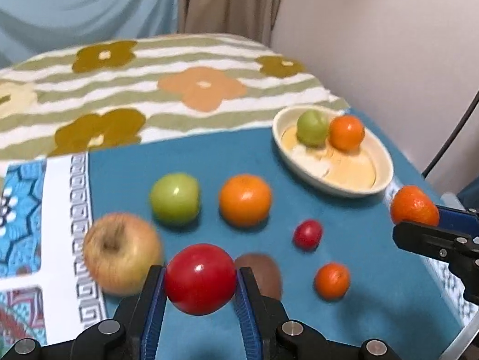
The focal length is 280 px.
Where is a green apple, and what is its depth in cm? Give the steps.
Position in the image: (174, 197)
Opposite edges: (175, 172), (175, 228)
Span in the image = 228 − 172 = 56 px
Actual span ≈ 5.8 cm
Depth = focal length × actual span / span in the image = 280 × 5.8 / 56 = 29.0 cm
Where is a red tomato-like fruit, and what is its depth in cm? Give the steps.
Position in the image: (200, 278)
Opposite edges: (200, 243), (200, 316)
Span in the image = 316 − 243 = 73 px
Actual span ≈ 2.9 cm
Depth = focal length × actual span / span in the image = 280 × 2.9 / 73 = 11.1 cm
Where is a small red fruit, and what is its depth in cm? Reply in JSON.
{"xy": [307, 235], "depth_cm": 28.4}
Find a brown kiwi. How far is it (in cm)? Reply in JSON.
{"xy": [265, 272], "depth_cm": 24.0}
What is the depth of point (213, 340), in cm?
23.0
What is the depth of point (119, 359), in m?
0.07
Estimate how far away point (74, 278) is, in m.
0.26
